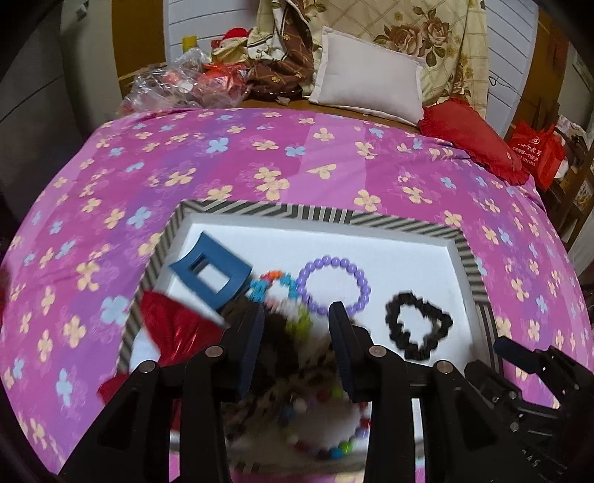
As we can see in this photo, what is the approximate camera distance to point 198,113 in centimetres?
48.0

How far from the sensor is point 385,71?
57.7cm

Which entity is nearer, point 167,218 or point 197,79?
point 167,218

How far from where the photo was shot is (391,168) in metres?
0.339

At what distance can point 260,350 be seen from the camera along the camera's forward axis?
0.156 metres

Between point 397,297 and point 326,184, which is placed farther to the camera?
point 326,184

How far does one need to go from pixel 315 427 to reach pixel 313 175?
289 millimetres

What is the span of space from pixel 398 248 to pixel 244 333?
0.696 feet

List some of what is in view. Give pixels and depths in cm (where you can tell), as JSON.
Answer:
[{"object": "multicolour bead string", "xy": [335, 451]}, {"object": "purple bead bracelet", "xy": [361, 278]}, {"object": "black scrunchie", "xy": [393, 322], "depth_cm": 18.6}, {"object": "red cushion", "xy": [467, 129], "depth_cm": 48.7}, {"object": "red bow", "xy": [174, 326], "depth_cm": 13.4}, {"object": "white pillow", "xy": [368, 88], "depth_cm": 58.8}]

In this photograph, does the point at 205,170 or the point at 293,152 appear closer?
the point at 205,170

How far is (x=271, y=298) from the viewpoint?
0.184 meters

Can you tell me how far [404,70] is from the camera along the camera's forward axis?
0.584m

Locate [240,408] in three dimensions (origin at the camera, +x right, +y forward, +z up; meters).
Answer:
(-0.038, 0.122, -0.106)

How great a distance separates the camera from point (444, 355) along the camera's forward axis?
0.567ft

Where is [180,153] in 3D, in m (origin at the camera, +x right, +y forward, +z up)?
(-0.213, 0.349, 0.175)

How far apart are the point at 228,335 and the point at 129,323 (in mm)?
118

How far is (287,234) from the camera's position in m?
0.245

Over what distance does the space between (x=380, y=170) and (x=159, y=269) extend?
0.329 metres
